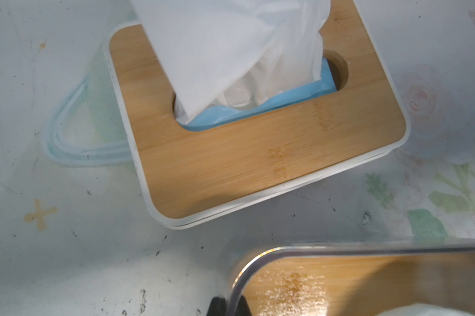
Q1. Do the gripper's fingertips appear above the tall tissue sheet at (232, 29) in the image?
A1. no

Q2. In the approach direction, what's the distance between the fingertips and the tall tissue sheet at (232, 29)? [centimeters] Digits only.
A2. 1

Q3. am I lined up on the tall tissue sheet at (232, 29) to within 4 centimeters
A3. no

